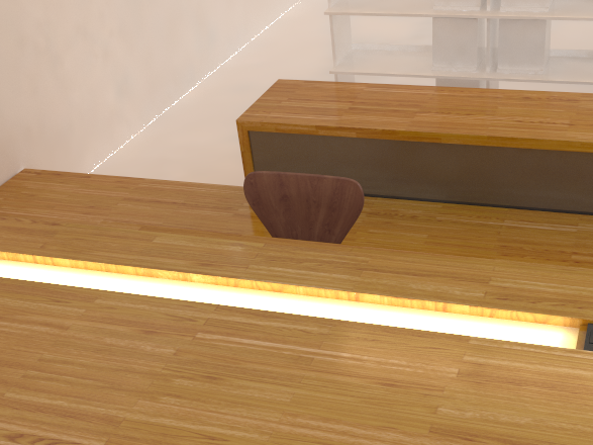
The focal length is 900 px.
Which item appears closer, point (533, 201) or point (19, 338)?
point (19, 338)

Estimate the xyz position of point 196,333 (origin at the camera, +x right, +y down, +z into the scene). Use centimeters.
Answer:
(-18, 21, 167)

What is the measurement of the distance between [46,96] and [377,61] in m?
1.80

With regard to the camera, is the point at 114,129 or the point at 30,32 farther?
the point at 114,129

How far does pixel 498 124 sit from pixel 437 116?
280mm

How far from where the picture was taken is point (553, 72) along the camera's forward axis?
4.71 m

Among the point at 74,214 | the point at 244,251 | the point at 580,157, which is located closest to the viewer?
the point at 244,251

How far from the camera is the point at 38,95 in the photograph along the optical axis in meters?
4.80

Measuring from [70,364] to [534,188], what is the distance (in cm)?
258

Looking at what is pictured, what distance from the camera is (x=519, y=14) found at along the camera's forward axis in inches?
179

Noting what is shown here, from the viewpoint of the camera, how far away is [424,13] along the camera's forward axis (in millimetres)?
4706

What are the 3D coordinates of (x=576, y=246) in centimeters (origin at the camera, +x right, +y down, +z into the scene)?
(111, 9, 350)

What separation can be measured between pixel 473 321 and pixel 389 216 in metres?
2.24

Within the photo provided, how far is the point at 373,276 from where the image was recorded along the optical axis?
69.8 inches

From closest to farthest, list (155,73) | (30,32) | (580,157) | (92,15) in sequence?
(580,157), (30,32), (92,15), (155,73)

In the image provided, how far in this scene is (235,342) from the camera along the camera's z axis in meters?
1.63

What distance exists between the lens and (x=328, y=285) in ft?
5.79

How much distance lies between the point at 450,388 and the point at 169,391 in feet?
1.56

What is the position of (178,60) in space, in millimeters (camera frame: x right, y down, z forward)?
(-779, -1072, 6112)

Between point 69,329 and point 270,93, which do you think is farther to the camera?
point 270,93

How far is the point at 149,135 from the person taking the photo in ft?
18.6

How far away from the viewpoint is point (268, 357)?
1.58 m

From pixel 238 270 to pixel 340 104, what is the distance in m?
2.41
